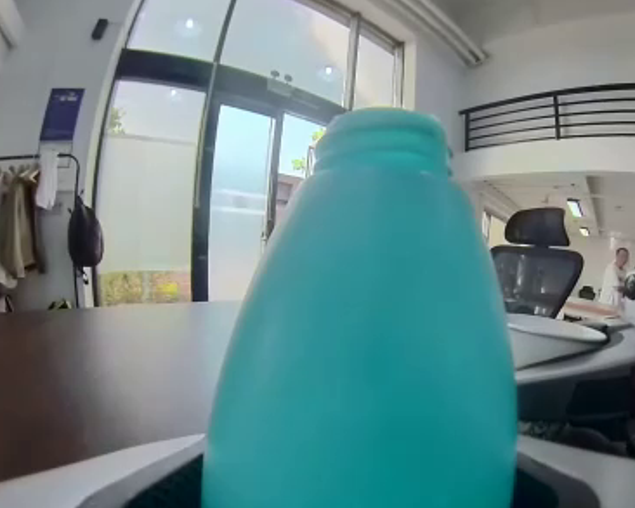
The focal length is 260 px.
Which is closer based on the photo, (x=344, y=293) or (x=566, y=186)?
(x=344, y=293)

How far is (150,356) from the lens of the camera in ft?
0.82

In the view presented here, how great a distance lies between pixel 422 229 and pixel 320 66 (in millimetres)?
3701

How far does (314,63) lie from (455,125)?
7.775 feet

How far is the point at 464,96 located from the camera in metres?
3.88

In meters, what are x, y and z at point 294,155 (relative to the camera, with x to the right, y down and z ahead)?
(-0.274, -1.141, 3.013)

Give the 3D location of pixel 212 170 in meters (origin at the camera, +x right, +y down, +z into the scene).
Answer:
(-1.012, -0.823, 2.494)

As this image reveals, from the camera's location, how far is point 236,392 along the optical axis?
0.07m

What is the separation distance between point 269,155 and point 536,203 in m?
5.17

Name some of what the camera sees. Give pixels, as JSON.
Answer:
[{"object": "bottle", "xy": [363, 429]}]

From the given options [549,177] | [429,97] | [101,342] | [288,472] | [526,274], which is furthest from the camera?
[429,97]

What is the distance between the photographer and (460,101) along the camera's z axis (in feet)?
12.61

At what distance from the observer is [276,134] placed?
9.113ft

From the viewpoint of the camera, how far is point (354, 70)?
10.486 feet

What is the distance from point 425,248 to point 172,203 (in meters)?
2.69

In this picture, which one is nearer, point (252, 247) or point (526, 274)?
point (526, 274)

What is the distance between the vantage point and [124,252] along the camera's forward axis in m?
2.13

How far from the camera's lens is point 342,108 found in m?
3.09
